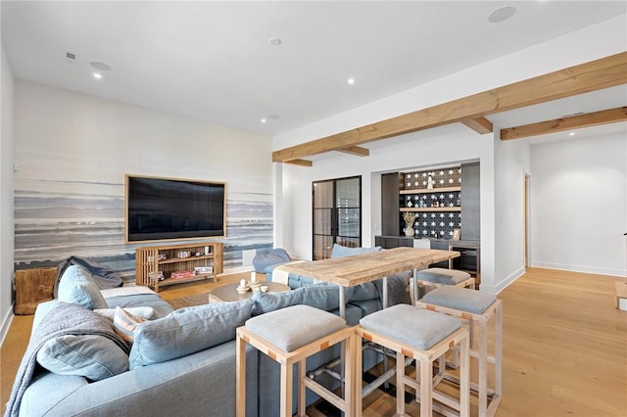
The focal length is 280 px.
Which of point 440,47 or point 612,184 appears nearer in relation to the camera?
point 440,47

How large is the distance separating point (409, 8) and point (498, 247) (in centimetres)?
376

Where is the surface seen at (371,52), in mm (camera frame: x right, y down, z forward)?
(599, -1607, 2902)

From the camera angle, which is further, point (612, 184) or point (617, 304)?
point (612, 184)

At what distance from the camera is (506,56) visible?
2891 mm

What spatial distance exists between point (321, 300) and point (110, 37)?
10.3ft

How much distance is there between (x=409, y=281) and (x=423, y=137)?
3380mm

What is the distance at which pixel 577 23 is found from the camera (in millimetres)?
2420

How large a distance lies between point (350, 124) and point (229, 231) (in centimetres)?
310

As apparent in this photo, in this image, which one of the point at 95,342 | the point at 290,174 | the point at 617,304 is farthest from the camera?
the point at 290,174

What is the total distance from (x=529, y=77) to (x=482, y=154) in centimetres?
193

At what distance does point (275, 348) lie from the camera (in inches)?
49.1

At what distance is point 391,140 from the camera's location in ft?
17.6

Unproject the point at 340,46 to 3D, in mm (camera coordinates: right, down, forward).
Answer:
(268, -1611, 2805)

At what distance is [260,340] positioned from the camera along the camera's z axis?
1.30 m

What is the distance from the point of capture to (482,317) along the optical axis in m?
1.74

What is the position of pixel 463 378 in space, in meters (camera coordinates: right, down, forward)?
(0.80, 0.91, 1.51)

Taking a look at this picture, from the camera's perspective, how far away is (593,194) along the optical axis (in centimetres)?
569

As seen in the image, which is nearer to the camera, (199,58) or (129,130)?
(199,58)

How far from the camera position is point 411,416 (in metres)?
1.77

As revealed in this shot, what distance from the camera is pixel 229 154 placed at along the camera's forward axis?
18.5 feet

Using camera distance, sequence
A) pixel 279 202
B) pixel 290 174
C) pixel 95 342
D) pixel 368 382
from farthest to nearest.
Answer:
1. pixel 290 174
2. pixel 279 202
3. pixel 368 382
4. pixel 95 342

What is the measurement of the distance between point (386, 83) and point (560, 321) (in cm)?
352
